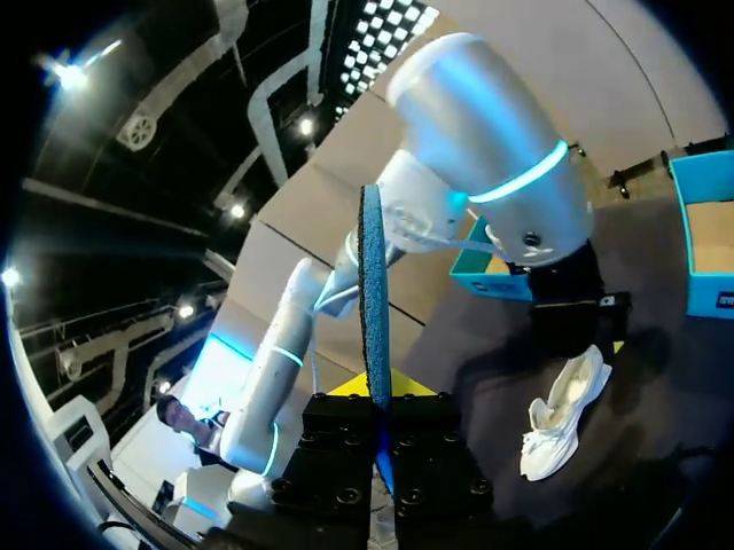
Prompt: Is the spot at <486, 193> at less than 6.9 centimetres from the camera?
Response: No.

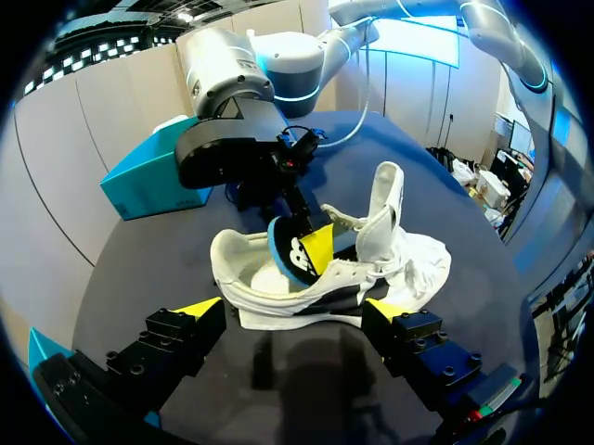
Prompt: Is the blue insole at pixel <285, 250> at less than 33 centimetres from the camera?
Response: Yes.

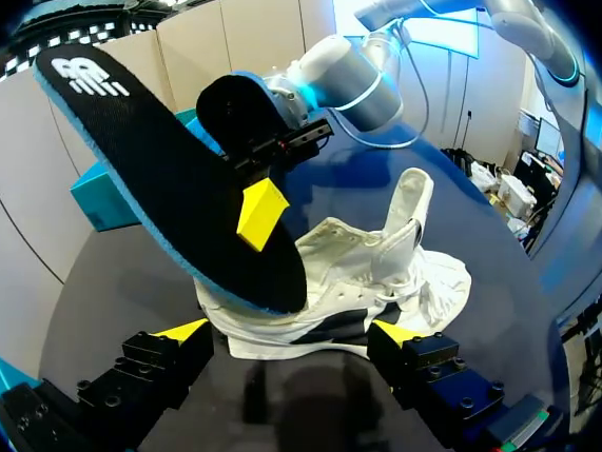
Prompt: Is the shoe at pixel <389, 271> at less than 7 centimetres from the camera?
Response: No.

